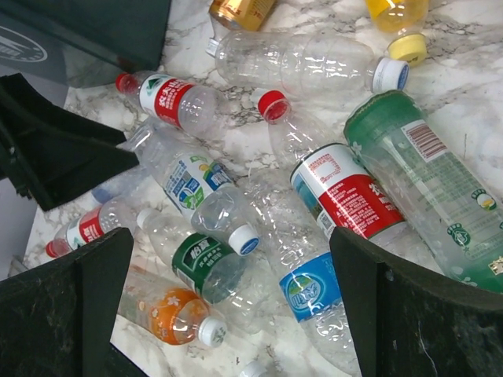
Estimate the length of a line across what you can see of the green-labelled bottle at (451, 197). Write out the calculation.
Physical span ~ 5.4 cm
Edges: (416, 230), (473, 177)
Span in pixels = sqrt((473 - 416)**2 + (230 - 177)**2) = 78 px
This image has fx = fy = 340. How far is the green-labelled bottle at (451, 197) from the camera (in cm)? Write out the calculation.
Distance from the camera = focal length * physical span / span in pixels = 340 * 5.4 / 78 = 23.5 cm
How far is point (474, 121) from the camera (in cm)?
28.9
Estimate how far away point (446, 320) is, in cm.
6.4
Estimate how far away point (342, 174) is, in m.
0.290
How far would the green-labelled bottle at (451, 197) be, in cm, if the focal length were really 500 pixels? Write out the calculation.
Distance from the camera = focal length * physical span / span in pixels = 500 * 5.4 / 78 = 34.6 cm
